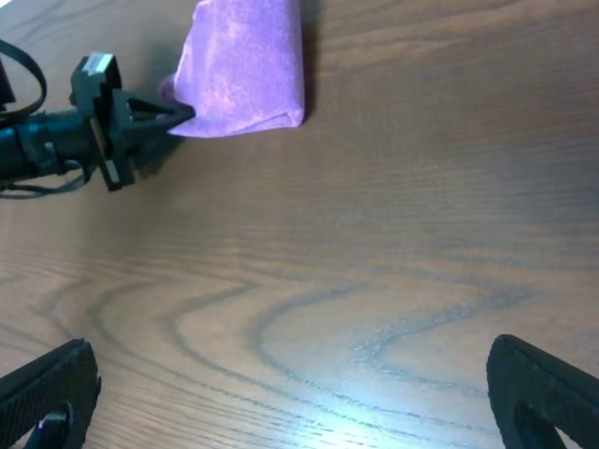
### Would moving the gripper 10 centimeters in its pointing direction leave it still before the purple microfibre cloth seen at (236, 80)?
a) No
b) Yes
b) Yes

